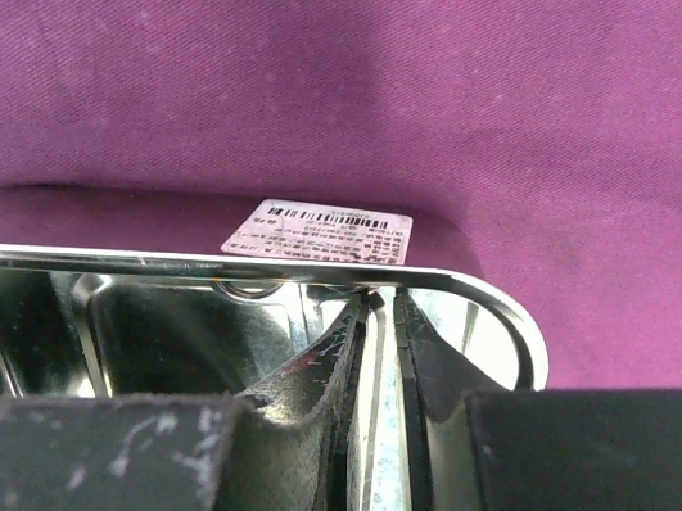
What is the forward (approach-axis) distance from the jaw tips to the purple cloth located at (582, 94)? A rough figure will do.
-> 3 centimetres
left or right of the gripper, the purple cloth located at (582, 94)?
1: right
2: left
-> 1: right
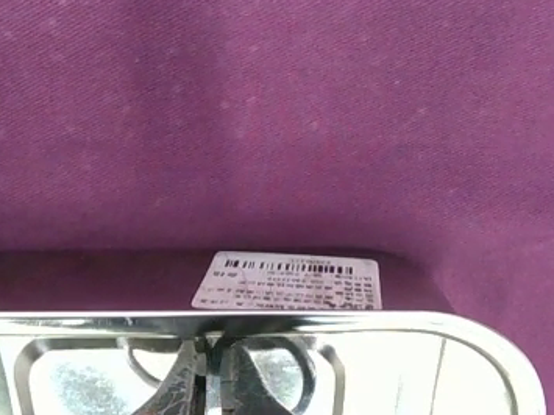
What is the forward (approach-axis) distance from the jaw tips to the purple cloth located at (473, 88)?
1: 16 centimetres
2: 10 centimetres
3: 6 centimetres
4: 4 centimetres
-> 4: 4 centimetres
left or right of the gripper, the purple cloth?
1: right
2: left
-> 1: right
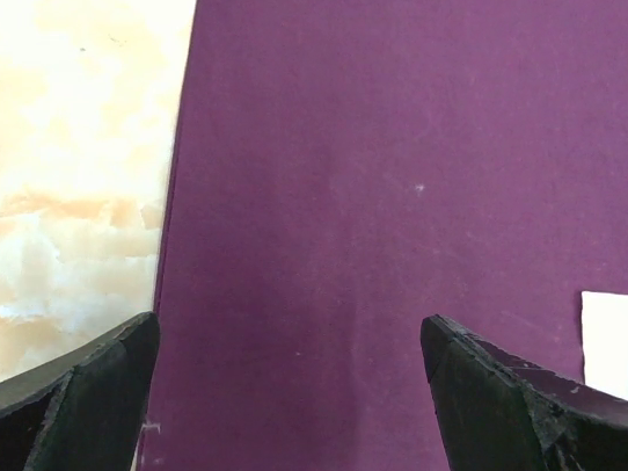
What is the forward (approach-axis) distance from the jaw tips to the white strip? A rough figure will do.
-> 3 centimetres
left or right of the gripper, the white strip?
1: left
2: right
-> 2: right
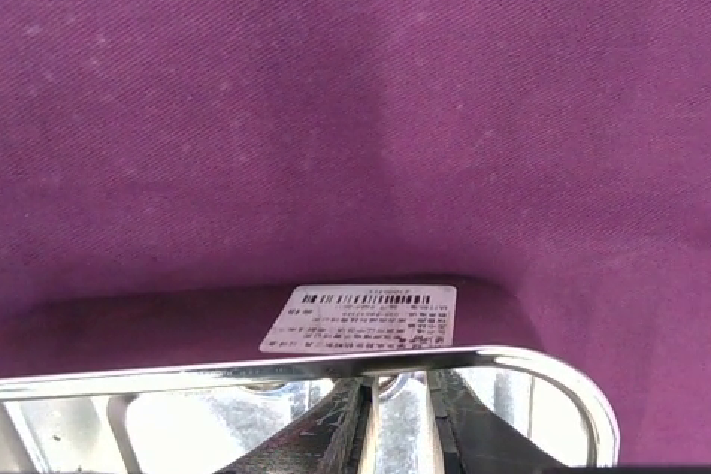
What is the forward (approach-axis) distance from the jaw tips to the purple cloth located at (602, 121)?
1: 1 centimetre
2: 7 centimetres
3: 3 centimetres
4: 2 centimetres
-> 3: 3 centimetres
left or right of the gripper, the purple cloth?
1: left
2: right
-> 2: right
